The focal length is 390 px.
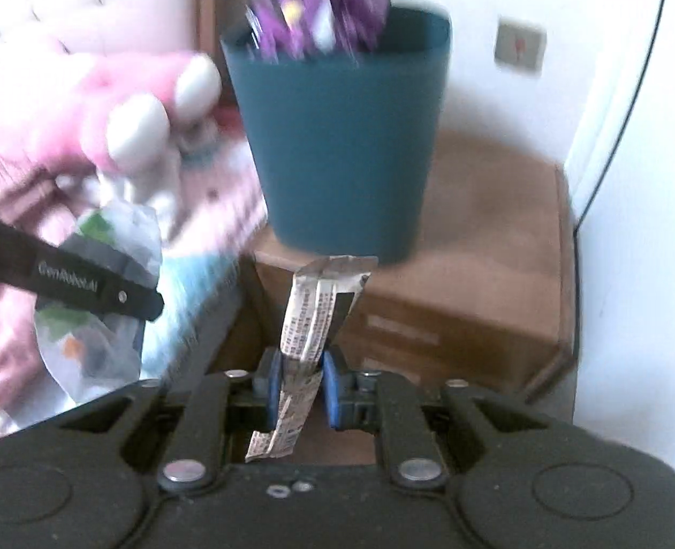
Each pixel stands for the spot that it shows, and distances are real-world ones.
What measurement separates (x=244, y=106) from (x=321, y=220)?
0.157 m

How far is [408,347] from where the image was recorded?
0.574 meters

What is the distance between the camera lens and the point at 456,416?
3.08 inches

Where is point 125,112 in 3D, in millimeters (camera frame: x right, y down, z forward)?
(-258, -201, 411)

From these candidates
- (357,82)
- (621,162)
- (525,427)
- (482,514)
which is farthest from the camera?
(621,162)

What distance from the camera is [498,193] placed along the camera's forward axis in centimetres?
57.8

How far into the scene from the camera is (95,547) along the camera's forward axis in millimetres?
36

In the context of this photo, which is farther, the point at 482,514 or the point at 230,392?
the point at 230,392

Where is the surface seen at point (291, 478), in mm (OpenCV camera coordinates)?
(-7, 33, 57)

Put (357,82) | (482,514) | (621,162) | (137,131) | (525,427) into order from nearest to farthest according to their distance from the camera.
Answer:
(482,514) → (525,427) → (357,82) → (137,131) → (621,162)

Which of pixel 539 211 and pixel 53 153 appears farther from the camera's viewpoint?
pixel 539 211

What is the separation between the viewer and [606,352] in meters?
0.451

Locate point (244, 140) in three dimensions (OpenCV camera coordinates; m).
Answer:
(-0.155, -0.228, 0.638)

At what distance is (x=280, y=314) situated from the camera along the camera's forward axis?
2.048 ft

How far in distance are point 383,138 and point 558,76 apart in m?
0.439

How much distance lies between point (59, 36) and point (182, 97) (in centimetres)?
43.7

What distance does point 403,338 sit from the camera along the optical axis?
56.0 centimetres

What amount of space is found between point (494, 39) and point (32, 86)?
0.771 meters

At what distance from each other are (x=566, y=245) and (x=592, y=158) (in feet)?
0.649

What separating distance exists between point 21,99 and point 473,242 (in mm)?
739

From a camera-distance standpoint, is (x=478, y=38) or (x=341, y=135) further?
(x=478, y=38)

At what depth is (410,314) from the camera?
0.504 meters

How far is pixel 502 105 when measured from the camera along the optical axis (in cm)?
61.4
